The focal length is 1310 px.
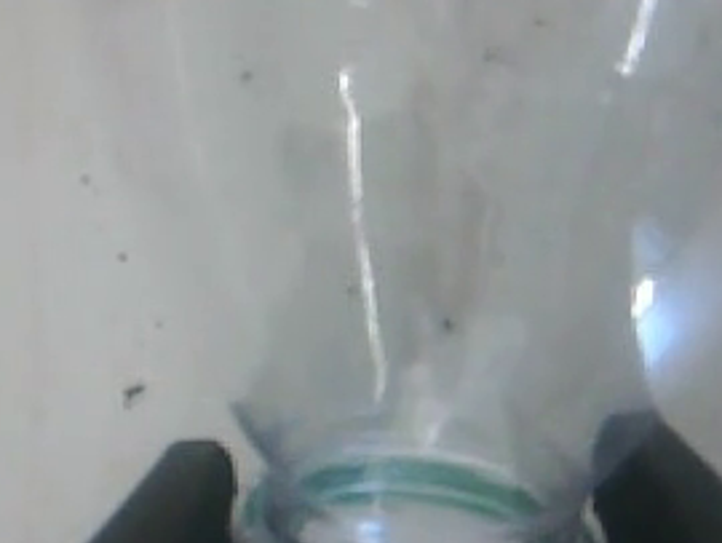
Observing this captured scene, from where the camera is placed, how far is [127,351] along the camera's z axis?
5.98 inches

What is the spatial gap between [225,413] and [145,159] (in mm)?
30

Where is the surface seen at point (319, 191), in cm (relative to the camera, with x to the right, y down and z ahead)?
(-0.4, -0.8, 13.9)

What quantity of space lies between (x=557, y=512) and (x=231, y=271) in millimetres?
49

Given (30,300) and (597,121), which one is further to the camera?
(30,300)

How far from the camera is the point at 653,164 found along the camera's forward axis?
0.128m

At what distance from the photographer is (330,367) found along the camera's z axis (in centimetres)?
14.3

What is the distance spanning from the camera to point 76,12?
14.5 centimetres

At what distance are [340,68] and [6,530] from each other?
7.2 centimetres

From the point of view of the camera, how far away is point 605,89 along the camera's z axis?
0.420 feet

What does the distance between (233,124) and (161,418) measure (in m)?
0.036

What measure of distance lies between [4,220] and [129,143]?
0.062 feet

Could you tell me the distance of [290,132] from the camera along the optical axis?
0.455ft

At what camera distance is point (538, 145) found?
131mm

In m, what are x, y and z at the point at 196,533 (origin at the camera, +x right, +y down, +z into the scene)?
(-0.013, 0.021, 0.108)

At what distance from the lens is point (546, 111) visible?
130 mm

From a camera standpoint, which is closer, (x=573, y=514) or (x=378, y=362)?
(x=573, y=514)

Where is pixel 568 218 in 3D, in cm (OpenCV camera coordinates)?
(2.1, -0.5, 13.2)

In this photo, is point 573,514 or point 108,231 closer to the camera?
point 573,514

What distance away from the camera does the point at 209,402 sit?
0.491ft
